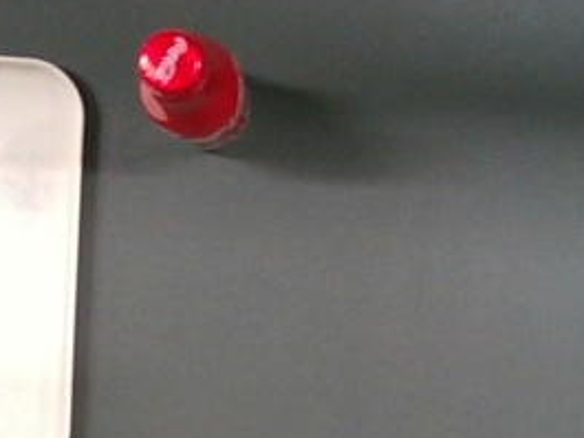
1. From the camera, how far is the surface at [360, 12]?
539 mm.
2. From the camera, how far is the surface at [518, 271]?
544 mm.
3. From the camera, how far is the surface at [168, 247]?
537 mm.
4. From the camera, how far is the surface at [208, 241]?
538 mm.
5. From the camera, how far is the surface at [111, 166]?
535 mm.
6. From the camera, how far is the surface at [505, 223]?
544 mm.
